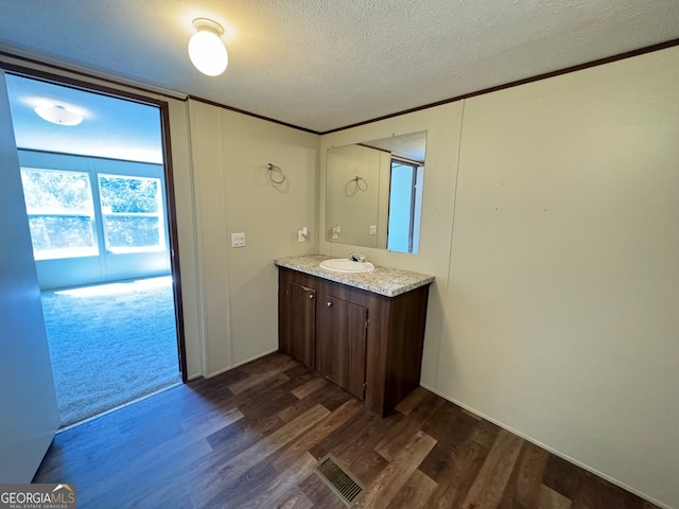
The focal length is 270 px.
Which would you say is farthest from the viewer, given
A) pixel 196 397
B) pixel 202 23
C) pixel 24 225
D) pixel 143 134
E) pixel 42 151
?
pixel 42 151

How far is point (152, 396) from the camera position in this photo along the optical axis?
2.08m

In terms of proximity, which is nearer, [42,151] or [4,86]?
[4,86]

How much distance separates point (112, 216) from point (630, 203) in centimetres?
706

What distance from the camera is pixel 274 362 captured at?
260 centimetres

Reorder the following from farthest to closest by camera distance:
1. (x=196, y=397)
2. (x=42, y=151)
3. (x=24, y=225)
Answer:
(x=42, y=151)
(x=196, y=397)
(x=24, y=225)

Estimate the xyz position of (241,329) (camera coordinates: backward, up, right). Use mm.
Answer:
(-2498, -690, -905)

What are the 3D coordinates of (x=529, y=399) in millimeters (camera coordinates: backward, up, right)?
(-1742, -932, 1225)

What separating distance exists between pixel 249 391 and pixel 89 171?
5.30m

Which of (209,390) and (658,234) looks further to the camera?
(209,390)

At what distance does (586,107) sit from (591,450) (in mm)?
1917

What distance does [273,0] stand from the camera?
3.43ft

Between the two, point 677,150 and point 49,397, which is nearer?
point 677,150

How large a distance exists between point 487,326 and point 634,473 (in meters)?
0.97

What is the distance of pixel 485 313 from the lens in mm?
1877

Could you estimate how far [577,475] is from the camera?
154 centimetres

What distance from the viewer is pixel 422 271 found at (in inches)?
85.9

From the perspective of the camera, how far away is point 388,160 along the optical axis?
2336mm

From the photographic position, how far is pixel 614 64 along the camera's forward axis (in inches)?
53.2

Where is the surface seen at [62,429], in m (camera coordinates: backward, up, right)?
(-1.73, -1.12, -1.77)

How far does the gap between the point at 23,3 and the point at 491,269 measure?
266 cm

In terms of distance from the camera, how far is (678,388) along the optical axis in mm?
1314

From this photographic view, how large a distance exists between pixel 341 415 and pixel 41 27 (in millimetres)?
2692
